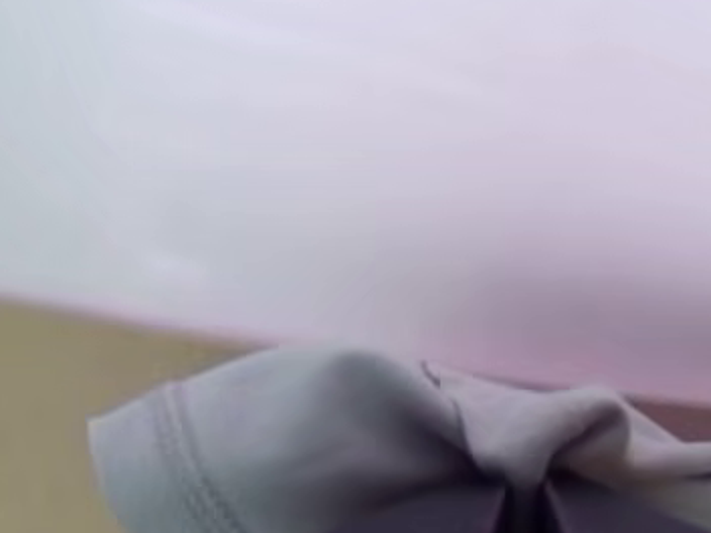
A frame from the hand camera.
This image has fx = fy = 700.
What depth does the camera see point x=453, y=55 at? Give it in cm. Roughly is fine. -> Depth: 38 centimeters.
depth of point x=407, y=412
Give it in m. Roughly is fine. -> Approximately 0.11 meters.
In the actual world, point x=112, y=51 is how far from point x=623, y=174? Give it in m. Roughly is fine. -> Straight line: 0.34 meters.
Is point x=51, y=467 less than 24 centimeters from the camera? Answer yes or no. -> No
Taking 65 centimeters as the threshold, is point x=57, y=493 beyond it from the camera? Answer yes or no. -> No
